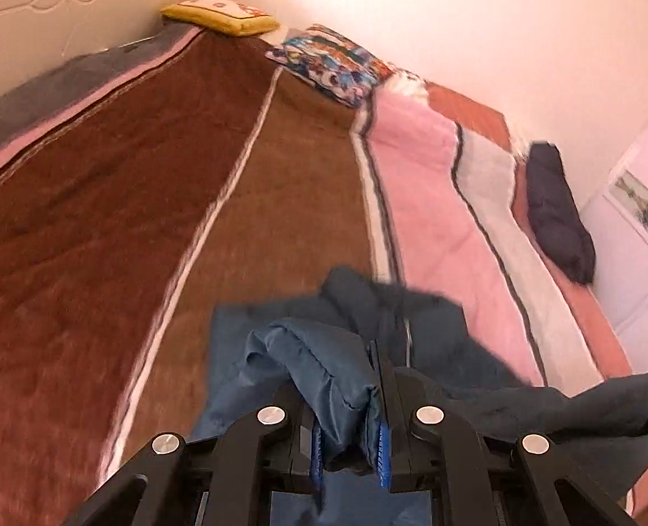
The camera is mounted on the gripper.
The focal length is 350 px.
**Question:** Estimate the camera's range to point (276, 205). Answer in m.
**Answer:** 0.598 metres

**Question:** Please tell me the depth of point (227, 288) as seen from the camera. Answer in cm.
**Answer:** 42.8 centimetres

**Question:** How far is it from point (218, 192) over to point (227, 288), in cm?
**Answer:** 20.1 centimetres

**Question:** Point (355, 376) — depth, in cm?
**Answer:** 9.5 centimetres

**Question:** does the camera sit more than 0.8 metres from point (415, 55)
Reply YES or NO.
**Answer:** YES

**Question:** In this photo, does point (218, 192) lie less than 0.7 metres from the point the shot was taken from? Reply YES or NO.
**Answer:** YES

